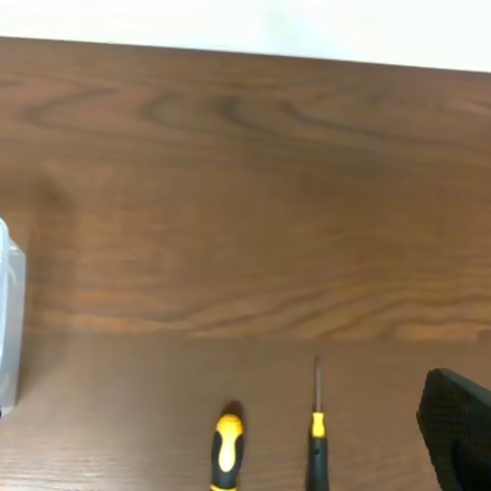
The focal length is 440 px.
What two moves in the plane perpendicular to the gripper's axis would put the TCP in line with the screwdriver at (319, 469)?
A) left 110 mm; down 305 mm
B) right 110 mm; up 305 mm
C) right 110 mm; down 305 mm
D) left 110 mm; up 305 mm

C

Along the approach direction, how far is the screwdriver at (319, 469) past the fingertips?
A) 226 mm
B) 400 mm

A

